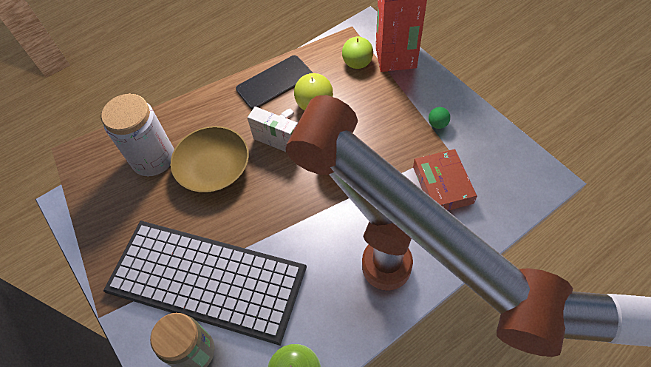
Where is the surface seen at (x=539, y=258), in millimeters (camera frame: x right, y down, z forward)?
(728, 255, 1724)

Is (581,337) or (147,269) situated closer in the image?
(581,337)

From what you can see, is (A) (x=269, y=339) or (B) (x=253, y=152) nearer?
(A) (x=269, y=339)

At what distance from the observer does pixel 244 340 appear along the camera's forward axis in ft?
2.54

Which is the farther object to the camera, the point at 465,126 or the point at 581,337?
the point at 465,126

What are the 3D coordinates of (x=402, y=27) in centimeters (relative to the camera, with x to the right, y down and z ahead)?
(14.1, -28.7, 93.3)

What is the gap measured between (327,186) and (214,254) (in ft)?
0.75

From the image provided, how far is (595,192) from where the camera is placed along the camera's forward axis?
6.032 feet

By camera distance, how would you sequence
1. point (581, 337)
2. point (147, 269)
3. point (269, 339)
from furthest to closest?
point (147, 269)
point (269, 339)
point (581, 337)

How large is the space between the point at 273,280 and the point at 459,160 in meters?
0.38

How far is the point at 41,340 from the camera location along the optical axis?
3.327 feet

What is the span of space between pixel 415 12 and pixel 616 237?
50.65 inches

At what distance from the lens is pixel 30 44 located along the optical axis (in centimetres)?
211.3

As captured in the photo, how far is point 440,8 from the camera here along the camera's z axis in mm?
2360

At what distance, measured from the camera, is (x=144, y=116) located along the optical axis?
2.698 ft

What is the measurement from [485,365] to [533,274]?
119.4cm

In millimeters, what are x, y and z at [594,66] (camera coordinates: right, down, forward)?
(1132, -493, 2138)

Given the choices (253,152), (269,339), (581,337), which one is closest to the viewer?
(581,337)

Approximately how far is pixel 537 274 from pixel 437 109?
1.591 ft

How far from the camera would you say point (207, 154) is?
946 mm

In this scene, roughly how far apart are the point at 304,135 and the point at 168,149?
0.46 metres

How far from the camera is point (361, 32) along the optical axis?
1.09m

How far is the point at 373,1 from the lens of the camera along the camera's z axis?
2406 mm
